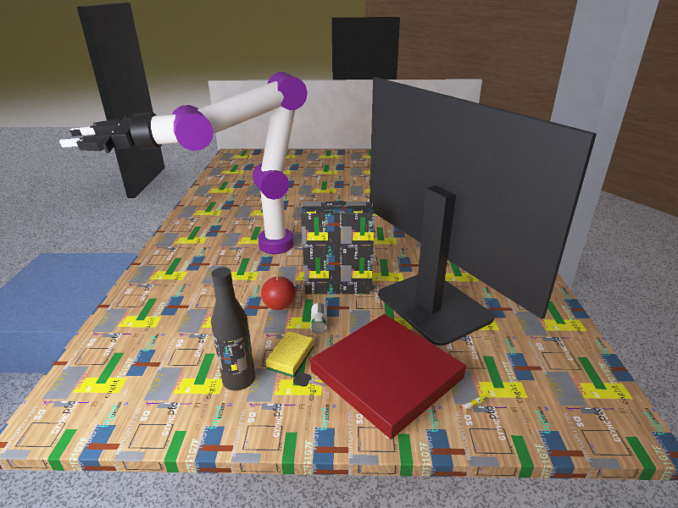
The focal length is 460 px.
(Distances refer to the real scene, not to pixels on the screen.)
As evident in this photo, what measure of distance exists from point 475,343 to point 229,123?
67.6 centimetres

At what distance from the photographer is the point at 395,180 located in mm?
1005

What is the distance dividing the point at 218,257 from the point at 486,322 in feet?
2.25

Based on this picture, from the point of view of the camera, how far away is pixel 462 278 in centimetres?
111.2

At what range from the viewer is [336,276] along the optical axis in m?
1.04

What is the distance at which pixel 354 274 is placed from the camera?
103.3 cm

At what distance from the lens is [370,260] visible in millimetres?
1013

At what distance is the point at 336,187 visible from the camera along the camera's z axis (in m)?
1.61

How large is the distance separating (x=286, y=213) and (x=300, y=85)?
0.47m

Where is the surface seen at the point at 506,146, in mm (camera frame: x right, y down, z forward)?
(266, -170, 727)

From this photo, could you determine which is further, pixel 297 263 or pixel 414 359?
pixel 297 263

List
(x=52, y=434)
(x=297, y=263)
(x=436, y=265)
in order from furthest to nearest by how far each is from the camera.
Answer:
(x=297, y=263)
(x=436, y=265)
(x=52, y=434)

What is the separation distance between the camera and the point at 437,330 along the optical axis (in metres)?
0.93

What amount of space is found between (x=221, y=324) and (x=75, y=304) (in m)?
1.57

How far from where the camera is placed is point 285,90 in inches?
40.53

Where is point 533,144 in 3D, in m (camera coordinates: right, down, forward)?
(0.290, -0.164, 0.684)

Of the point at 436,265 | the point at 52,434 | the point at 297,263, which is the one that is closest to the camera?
the point at 52,434

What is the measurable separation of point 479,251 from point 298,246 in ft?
1.81

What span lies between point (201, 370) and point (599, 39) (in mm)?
2098

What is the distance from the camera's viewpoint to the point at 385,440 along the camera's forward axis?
722 millimetres

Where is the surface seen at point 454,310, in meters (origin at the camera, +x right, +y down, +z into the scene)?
(0.250, 0.122, 0.990)

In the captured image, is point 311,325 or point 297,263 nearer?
point 311,325
